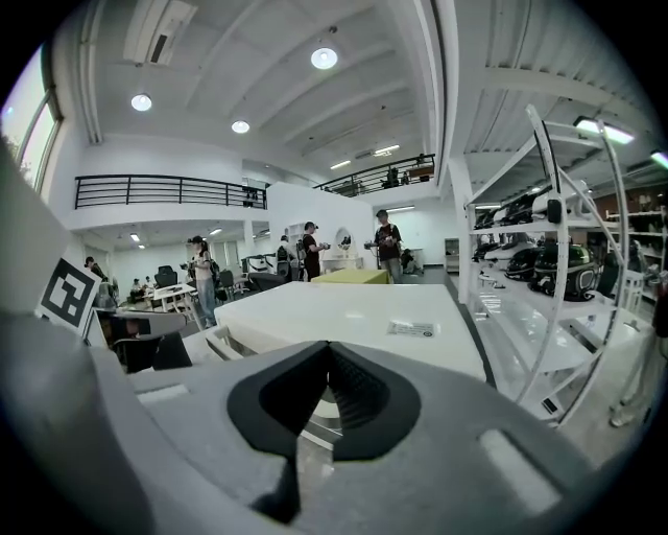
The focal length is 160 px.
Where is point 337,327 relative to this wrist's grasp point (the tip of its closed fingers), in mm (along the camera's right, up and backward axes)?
(16, -24, -77)

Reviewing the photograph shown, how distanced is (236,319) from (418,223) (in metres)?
5.66

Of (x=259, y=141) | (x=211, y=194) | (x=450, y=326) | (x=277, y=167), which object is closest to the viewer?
(x=450, y=326)

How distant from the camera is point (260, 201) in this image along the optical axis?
542.2cm

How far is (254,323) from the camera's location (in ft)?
0.68

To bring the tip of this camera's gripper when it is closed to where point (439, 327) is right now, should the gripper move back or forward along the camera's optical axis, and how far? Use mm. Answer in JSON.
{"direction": "forward", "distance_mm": 45}

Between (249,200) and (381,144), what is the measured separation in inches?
198.67

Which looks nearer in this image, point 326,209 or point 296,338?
point 296,338

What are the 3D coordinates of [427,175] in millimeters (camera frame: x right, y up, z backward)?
(2916, 2675, -3946)

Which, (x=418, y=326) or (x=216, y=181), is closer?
(x=418, y=326)

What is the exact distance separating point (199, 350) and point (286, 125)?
6.68 m

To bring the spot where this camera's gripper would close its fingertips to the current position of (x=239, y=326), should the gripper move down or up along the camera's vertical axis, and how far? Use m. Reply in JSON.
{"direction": "down", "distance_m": 0.047}

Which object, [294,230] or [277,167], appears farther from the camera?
[277,167]

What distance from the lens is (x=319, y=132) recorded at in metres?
4.84

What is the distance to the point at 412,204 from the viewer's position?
15.475 feet

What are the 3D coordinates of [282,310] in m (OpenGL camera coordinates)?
(-0.080, -0.079, -0.252)

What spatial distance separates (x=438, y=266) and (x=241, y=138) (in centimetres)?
810.5

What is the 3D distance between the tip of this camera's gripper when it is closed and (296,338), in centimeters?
7.3

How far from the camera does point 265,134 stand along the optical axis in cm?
480.5

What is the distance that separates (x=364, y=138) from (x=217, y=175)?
200.36 inches

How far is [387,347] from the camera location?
0.444 ft

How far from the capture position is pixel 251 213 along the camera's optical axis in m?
5.05

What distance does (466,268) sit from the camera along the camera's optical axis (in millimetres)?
2048

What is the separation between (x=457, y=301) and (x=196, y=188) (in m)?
6.88

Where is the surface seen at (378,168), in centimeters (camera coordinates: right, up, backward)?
(158.2, 314.7, -464.6)

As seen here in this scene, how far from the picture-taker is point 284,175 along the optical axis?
19.880ft

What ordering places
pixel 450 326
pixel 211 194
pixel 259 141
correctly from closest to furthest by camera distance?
pixel 450 326 → pixel 211 194 → pixel 259 141
